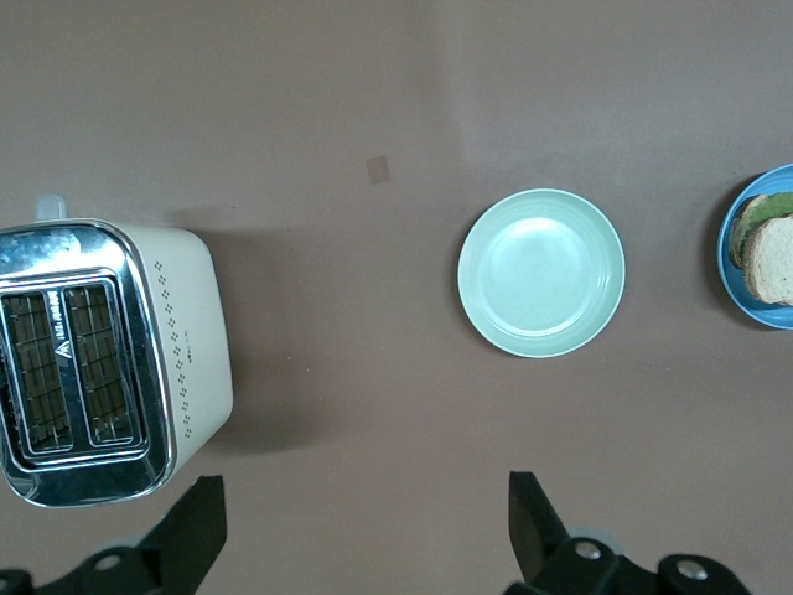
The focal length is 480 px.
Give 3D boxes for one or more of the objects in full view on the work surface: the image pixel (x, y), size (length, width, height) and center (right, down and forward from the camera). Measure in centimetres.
mint green plate: [542, 272]; [19.4, 19.3, 1.7]; [17.2, -2.8, 57.5] cm

